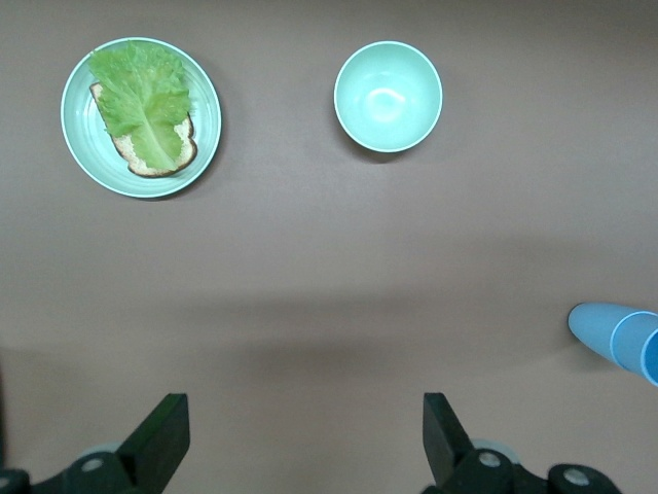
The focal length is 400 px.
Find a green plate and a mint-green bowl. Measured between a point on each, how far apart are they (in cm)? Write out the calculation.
Green plate: at (89, 144), depth ≈ 51.0 cm
Mint-green bowl: at (387, 92), depth ≈ 52.6 cm
Offset across the image ≈ 39.2 cm
Depth offset = 52.6 - 51.0 = 1.6 cm
Straight-line distance = √(offset across the image² + depth offset²) = √(39.2² + 1.6²) = 39.2 cm
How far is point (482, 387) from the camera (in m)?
0.59
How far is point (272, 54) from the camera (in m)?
0.52
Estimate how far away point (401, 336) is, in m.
0.57
